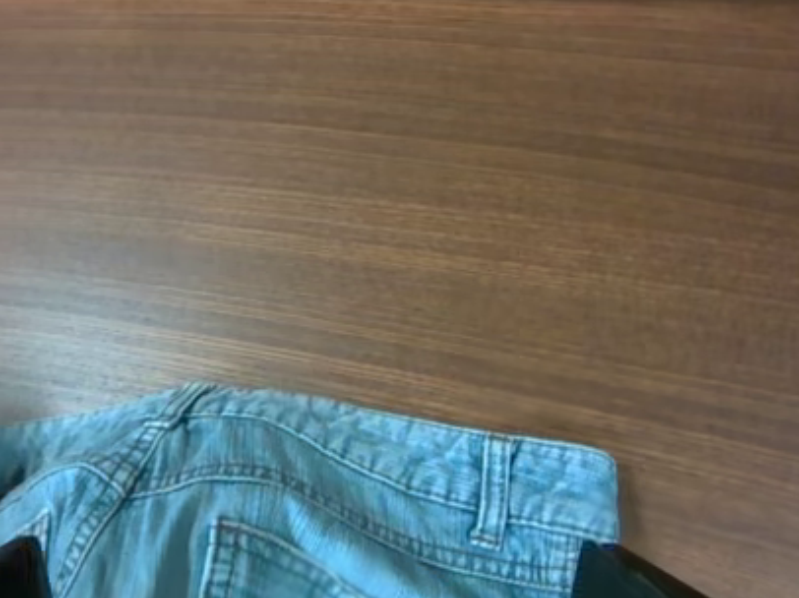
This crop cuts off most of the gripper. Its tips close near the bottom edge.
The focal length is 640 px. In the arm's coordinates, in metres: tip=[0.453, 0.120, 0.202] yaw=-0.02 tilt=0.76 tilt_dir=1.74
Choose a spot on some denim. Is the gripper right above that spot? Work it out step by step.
Denim: at (420, 536)
Going straight down, the gripper lands at: (404, 554)
Offset right in the image ≈ 0.007 m
Offset up in the image ≈ 0.008 m
Image right, in the arm's axes = (cos(yaw), sin(yaw)) = (cos(-0.02), sin(-0.02)) = (1.000, -0.020)
Image up, in the arm's axes = (-sin(yaw), cos(yaw)) = (0.020, 1.000)
Move = offset right × image right + offset up × image up = 0.007 × (1.000, -0.020) + 0.008 × (0.020, 1.000) = (0.007, 0.008) m
New position = tip + move = (0.453, 0.120) + (0.007, 0.008) = (0.460, 0.128) m
Distance to move = √(0.007² + 0.008²) = 0.011 m
Lined up (within 0.02 m)? 0.011 < 0.02, so yes
